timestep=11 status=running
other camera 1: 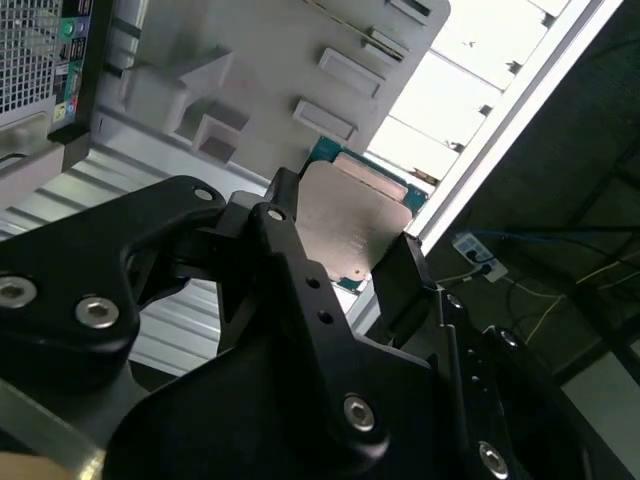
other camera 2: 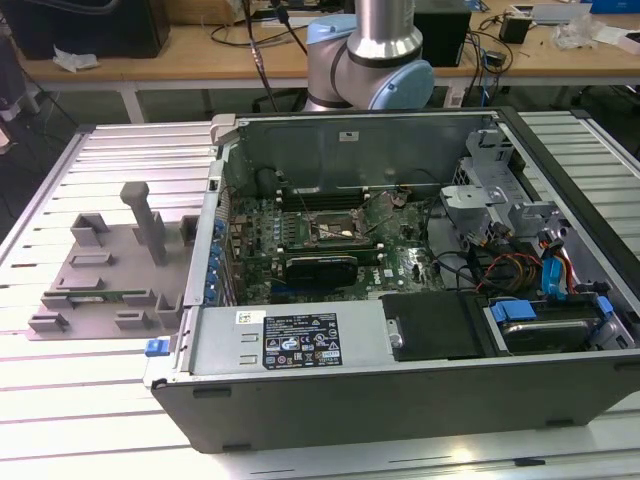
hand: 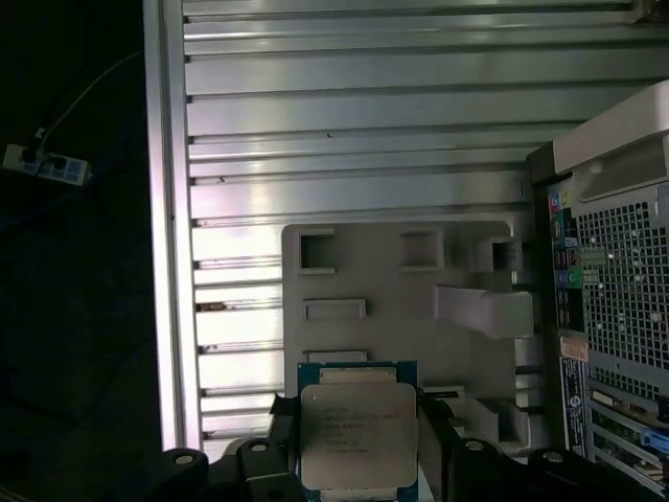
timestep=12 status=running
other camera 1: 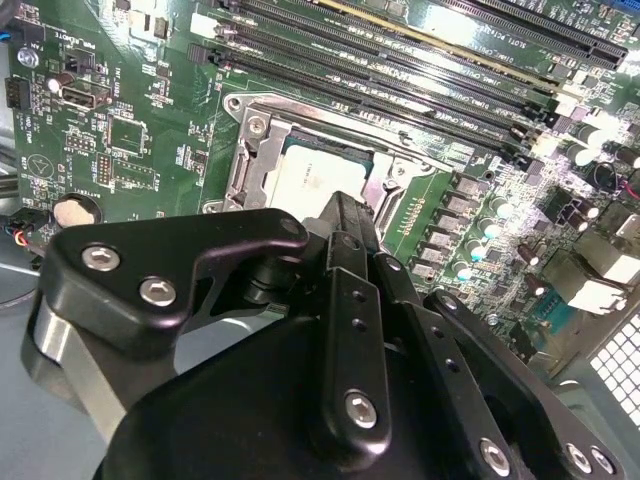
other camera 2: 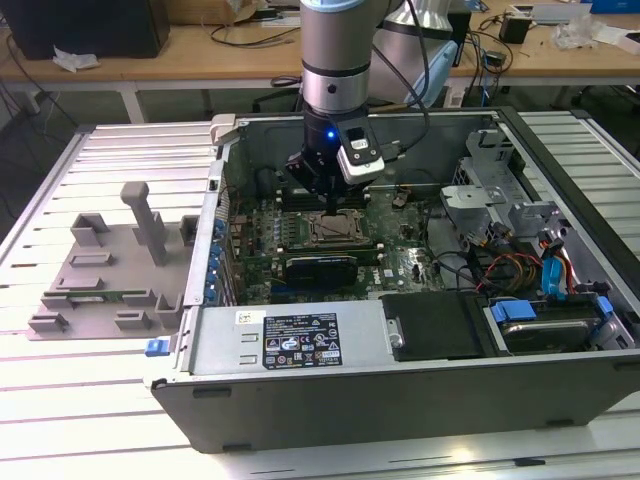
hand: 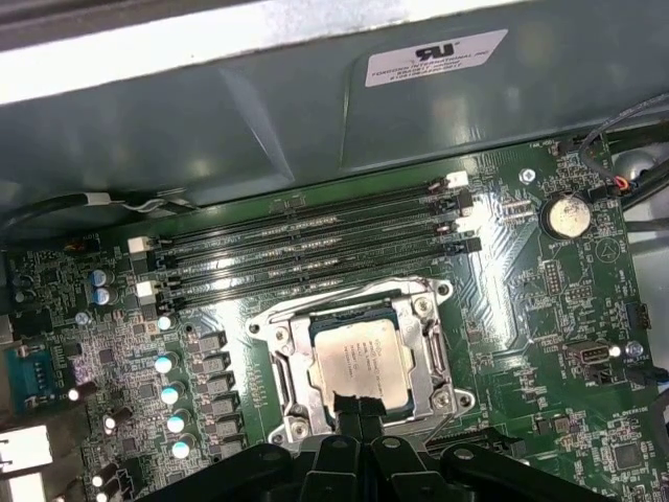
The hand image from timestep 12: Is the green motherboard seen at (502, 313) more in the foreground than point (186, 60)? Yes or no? No
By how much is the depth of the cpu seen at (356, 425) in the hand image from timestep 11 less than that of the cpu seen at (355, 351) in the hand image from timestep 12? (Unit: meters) 0.045
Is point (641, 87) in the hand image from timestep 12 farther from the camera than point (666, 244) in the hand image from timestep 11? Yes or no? No
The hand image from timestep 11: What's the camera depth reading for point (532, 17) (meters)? 0.410
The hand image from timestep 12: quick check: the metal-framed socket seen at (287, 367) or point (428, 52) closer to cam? point (428, 52)
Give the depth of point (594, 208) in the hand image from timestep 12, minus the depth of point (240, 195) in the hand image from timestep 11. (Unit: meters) -0.186
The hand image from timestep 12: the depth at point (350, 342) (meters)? 0.197
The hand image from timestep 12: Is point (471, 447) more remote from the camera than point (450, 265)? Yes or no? No
